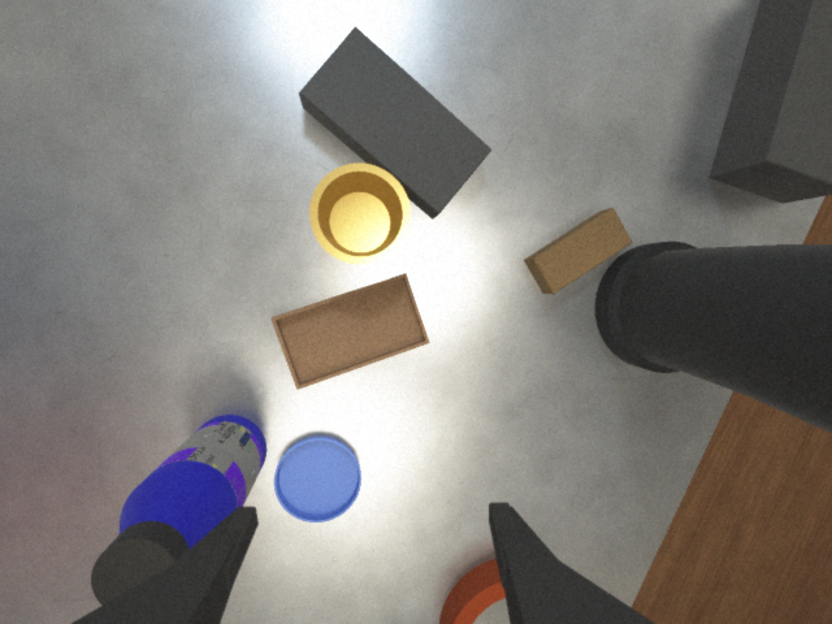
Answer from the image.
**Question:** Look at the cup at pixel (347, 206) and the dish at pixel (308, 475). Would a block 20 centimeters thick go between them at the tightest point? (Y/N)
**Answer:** N

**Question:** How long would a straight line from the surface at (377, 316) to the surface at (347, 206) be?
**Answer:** around 7 centimeters

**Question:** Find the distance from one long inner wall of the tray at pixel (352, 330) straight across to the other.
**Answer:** around 4 centimeters

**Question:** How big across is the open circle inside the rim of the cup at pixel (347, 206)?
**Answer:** around 5 centimeters

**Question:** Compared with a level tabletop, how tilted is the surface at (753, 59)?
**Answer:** around 90°

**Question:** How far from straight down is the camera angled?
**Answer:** around 8°

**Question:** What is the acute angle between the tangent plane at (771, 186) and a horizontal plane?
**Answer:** around 90°

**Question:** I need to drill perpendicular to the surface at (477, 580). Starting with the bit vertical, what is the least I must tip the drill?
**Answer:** around 90°

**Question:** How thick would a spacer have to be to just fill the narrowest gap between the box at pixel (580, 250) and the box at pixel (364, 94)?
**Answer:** around 7 centimeters

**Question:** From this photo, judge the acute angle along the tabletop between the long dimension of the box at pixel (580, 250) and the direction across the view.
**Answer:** around 32°

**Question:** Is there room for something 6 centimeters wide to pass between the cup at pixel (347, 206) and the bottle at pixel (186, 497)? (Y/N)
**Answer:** Y

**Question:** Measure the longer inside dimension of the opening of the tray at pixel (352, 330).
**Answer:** around 9 centimeters

